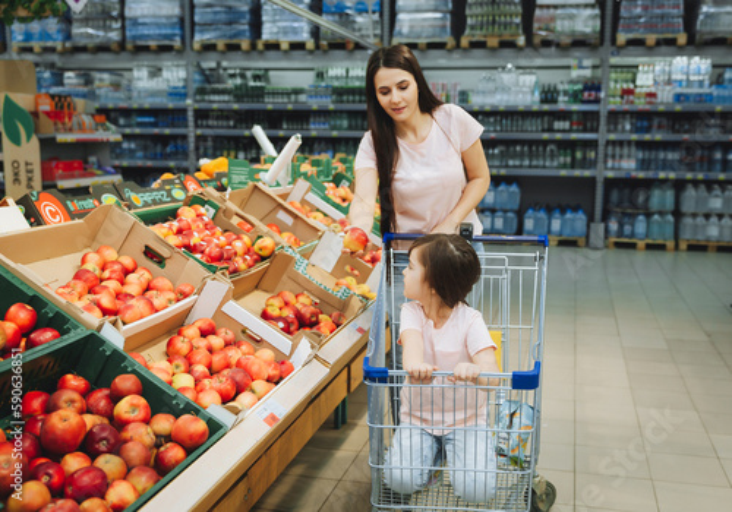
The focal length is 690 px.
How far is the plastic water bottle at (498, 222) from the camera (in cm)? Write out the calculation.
Opposite edges: (499, 210), (498, 233)
Real span ≈ 29.9 cm
Apparent span = √((499 − 498)² + (233 − 210)²) = 23 px
Distance from the camera = focal length × real span / apparent span = 690 × 29.9 / 23 = 897.0 cm
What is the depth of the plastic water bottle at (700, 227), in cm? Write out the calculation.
Opposite edges: (701, 214), (700, 240)
Real span ≈ 30.4 cm
Apparent span = √((701 − 700)² + (240 − 214)²) = 26 px
Distance from the camera = focal length × real span / apparent span = 690 × 30.4 / 26 = 806.8 cm
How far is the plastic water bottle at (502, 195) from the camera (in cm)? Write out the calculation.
Opposite edges: (502, 182), (501, 209)
Real span ≈ 35.2 cm
Apparent span = √((502 − 501)² + (209 − 182)²) = 27 px
Distance from the camera = focal length × real span / apparent span = 690 × 35.2 / 27 = 899.6 cm
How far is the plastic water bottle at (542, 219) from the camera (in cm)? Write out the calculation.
Opposite edges: (542, 207), (540, 235)
Real span ≈ 35.2 cm
Apparent span = √((542 − 540)² + (235 − 207)²) = 28 px
Distance from the camera = focal length × real span / apparent span = 690 × 35.2 / 28 = 867.4 cm
